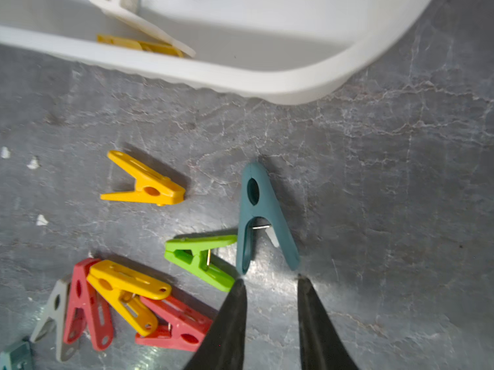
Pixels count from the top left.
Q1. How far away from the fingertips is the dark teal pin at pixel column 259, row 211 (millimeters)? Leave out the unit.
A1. 37

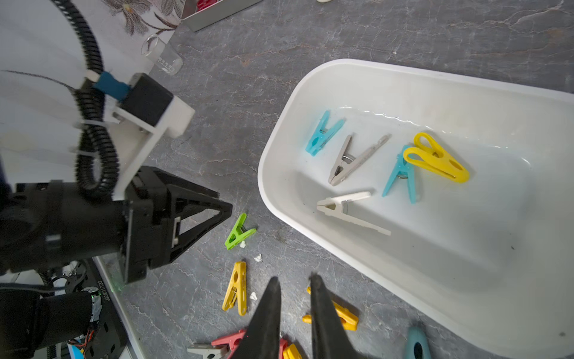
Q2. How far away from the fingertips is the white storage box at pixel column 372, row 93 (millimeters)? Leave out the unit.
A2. 200

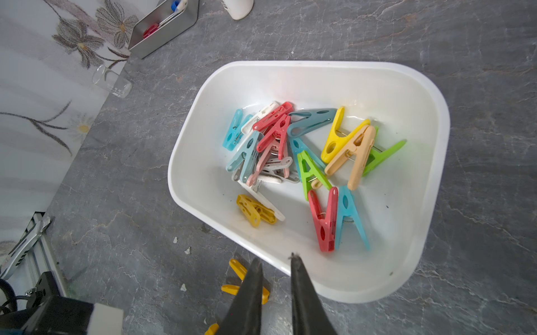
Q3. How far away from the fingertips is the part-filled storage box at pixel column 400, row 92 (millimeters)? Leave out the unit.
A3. 152

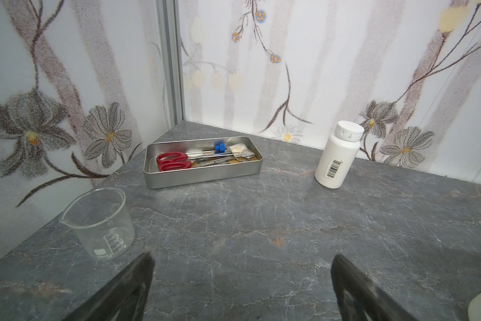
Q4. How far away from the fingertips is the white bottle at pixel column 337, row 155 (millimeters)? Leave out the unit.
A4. 270

